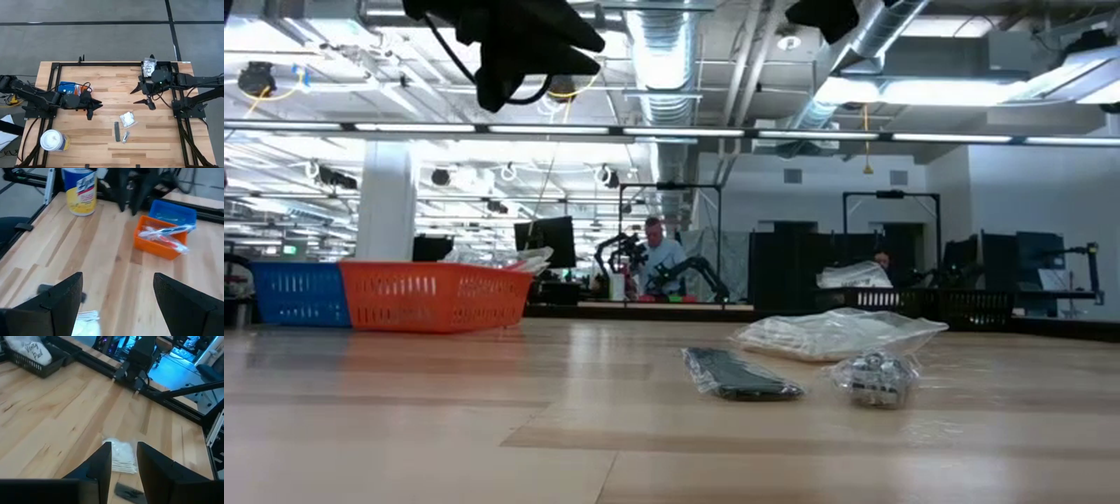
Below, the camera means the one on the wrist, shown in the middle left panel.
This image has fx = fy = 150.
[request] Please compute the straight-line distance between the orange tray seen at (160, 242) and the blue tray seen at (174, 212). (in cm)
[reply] 19.1 centimetres
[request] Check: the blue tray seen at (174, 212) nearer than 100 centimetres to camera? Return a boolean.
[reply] true
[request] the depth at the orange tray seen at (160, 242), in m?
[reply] 0.461 metres
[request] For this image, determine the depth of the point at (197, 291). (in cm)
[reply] 7.8 centimetres
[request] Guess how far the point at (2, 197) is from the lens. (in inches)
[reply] 75.5 inches
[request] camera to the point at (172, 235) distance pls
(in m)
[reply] 0.485 metres
